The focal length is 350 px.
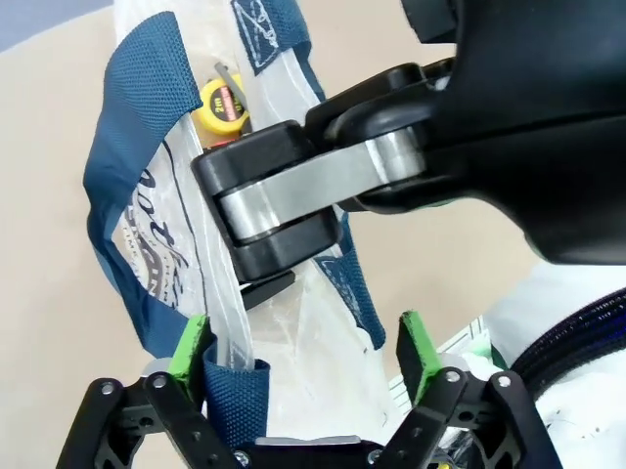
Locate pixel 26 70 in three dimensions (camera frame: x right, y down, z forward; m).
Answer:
(-0.326, -0.193, 0.275)

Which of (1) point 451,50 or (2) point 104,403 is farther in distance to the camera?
(1) point 451,50

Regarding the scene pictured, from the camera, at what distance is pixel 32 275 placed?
0.305 m

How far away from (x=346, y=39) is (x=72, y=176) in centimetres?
38.0

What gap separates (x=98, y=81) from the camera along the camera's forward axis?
1.031 feet

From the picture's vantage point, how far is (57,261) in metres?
0.316

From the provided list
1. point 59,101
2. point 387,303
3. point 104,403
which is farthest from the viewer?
point 387,303

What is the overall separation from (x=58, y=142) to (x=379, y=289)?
439mm

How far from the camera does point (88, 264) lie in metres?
0.331

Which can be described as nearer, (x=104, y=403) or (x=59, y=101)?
(x=104, y=403)

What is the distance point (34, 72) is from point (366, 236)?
0.463 m

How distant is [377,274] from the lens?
1.545 feet

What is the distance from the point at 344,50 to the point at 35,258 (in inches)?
17.98

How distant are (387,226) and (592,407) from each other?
49.6 cm

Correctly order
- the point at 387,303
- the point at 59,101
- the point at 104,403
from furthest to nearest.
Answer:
1. the point at 387,303
2. the point at 59,101
3. the point at 104,403

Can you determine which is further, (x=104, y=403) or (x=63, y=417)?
(x=63, y=417)

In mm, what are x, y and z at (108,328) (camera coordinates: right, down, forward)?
(-229, 100, 344)

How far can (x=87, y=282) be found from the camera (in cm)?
33.2

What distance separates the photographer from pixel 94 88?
314 millimetres

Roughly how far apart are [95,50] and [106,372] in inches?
14.62

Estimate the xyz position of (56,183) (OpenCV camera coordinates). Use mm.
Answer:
(-276, -61, 309)

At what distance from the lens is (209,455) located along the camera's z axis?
7.1cm

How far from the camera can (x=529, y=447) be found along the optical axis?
2.64 inches
